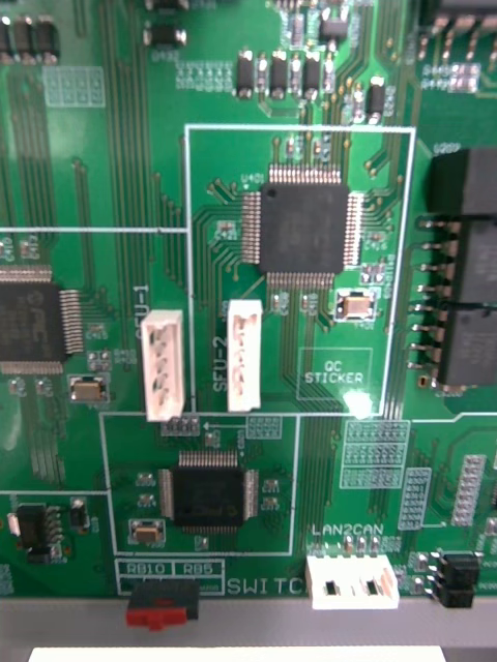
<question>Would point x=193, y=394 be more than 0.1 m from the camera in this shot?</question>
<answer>Nope</answer>
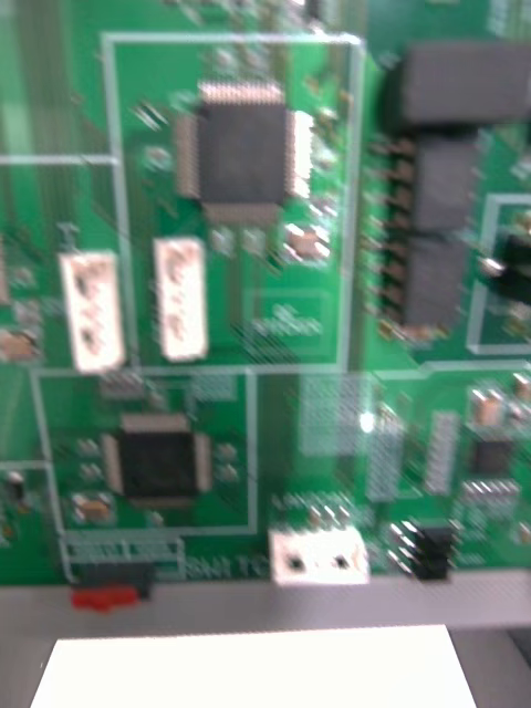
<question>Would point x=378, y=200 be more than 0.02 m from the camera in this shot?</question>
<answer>Yep</answer>
